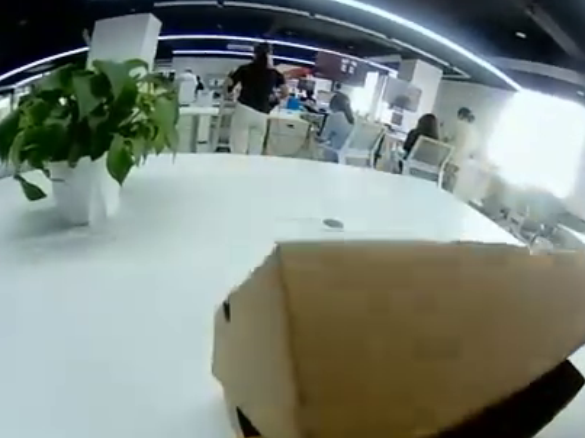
> What distance is there between the point at (x=555, y=126) and the point at (x=92, y=257), in feet?
About 16.5ft
> What depth would a depth sensor at the camera report for the point at (x=412, y=61), in feet?
About 16.0ft
> Distance from camera to the point at (x=546, y=129) minus distance to the point at (x=105, y=148): what is it, in feet?
About 9.2ft
> please estimate depth for the point at (x=555, y=126)
Use feet.
About 10.1ft
> What's the range from the camera to the point at (x=92, y=257), in feet?
About 1.2ft
> Depth estimate for the point at (x=73, y=354), please. Use feet.
About 0.7ft
> How much distance separates the camera from the point at (x=433, y=81), in feet?
About 16.3ft
